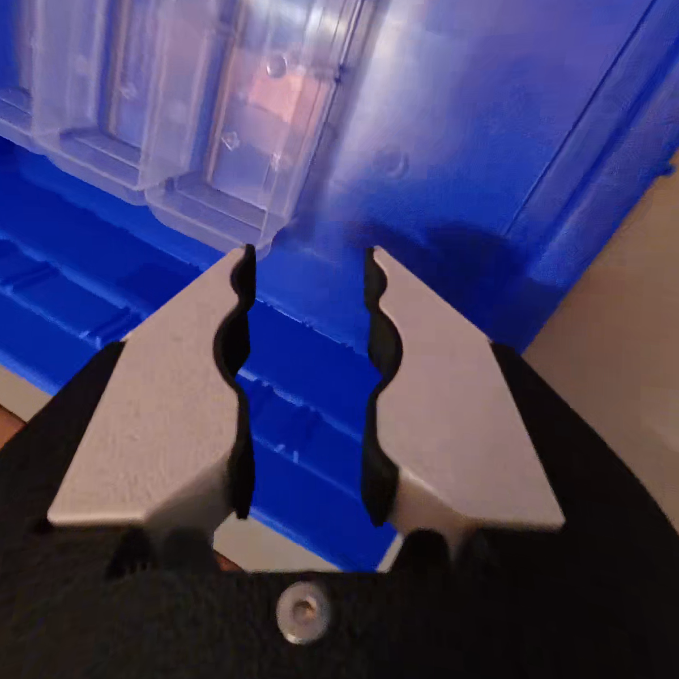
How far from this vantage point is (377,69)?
175 mm

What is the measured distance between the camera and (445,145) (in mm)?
182

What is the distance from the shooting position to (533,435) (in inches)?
3.14

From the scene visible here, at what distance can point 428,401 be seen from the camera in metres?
0.09

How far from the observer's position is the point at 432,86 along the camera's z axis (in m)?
0.17

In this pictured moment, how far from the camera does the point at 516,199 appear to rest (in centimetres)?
18.4

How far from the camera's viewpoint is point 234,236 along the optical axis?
0.19m

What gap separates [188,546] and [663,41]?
0.20 m

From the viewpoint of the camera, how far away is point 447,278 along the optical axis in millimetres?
207

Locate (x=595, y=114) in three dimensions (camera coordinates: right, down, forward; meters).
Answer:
(0.091, -0.082, 0.163)

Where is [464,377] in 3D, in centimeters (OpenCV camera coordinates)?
(2.3, 0.6, 9.0)

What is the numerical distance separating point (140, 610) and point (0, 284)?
0.19m

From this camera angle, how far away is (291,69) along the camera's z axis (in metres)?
0.18

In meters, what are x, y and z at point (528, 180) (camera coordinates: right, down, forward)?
(0.073, -0.064, 0.180)
